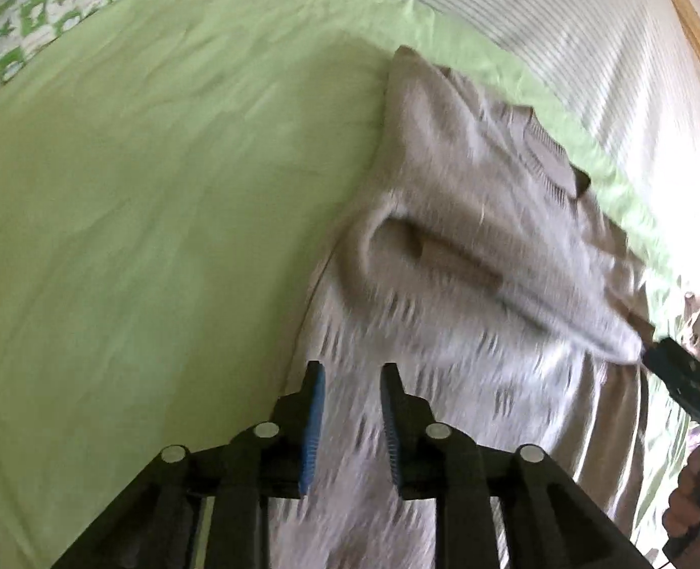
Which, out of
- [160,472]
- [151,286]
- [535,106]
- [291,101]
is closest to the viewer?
[160,472]

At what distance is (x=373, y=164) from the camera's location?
0.19m

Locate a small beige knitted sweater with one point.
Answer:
[464,234]

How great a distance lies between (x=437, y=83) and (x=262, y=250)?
0.671 feet

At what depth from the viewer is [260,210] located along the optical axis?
166 mm

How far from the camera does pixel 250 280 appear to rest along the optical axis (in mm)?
154

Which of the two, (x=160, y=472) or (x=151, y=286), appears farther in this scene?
(x=151, y=286)

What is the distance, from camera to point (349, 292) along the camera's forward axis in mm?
161

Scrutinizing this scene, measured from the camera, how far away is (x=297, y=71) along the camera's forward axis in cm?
19.9

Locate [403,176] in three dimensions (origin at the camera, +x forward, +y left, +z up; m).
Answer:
(0.180, -0.032, 0.065)

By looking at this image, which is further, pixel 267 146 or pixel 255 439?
pixel 267 146

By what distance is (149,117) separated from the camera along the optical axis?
153 millimetres

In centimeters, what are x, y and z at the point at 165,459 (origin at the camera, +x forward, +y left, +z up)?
(6.5, 5.0, -4.7)

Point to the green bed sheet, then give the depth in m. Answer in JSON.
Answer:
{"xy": [156, 179], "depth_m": 0.148}

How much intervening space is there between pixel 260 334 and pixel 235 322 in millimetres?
14

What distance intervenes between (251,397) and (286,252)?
0.252ft

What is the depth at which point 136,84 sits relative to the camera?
152 mm

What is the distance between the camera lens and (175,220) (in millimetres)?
148
